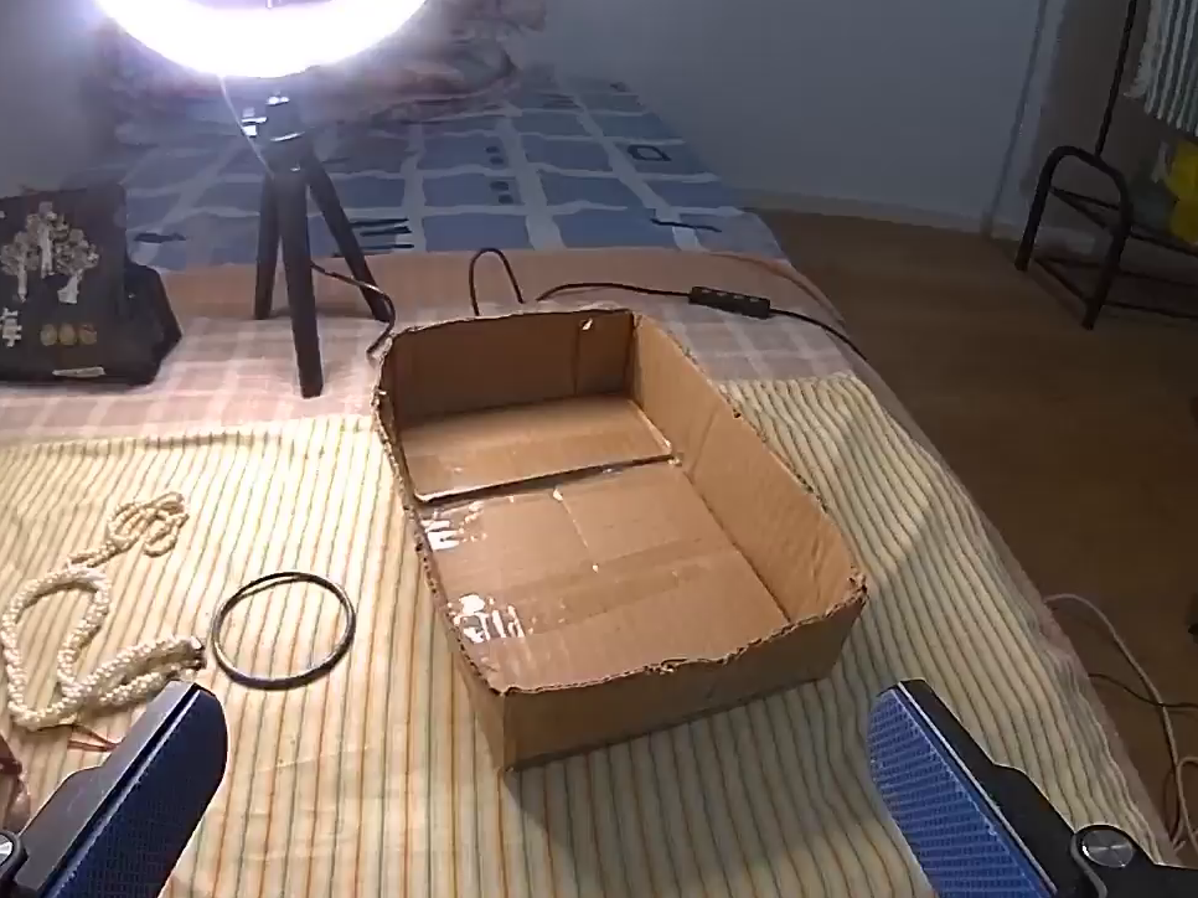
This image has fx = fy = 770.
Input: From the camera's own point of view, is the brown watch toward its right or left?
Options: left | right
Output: left
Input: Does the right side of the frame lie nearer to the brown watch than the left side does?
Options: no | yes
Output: no
